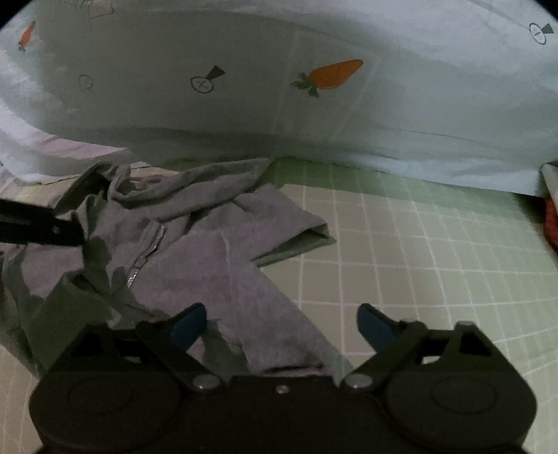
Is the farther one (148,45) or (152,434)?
(148,45)

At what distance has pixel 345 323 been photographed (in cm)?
24.8

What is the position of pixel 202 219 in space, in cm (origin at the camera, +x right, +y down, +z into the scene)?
(-8.5, -2.3, 25.5)

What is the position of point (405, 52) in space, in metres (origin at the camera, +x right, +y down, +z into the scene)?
(0.117, -0.184, 0.182)

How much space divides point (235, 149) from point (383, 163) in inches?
8.27

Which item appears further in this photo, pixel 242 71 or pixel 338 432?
pixel 242 71

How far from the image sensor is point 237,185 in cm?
27.6

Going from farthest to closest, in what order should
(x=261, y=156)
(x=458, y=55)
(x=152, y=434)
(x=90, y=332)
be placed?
(x=261, y=156) → (x=458, y=55) → (x=90, y=332) → (x=152, y=434)

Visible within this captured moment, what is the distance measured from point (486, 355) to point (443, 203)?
39.6 centimetres

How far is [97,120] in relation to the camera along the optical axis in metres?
0.262

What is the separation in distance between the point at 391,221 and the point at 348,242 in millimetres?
81

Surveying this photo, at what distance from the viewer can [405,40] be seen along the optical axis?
0.170 metres

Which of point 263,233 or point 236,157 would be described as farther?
point 236,157

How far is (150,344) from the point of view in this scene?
68 millimetres

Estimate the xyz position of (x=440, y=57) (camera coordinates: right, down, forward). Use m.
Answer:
(0.156, -0.185, 0.176)

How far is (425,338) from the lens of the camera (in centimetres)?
7.5

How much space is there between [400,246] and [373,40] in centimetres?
24.9

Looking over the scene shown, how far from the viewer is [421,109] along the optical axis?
0.243 metres

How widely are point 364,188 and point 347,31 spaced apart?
0.239 meters

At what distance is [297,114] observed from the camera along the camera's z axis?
27.1cm

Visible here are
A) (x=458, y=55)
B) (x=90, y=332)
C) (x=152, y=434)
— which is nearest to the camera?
(x=152, y=434)

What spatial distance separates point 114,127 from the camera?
0.278 m

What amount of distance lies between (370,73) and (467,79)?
0.117 meters
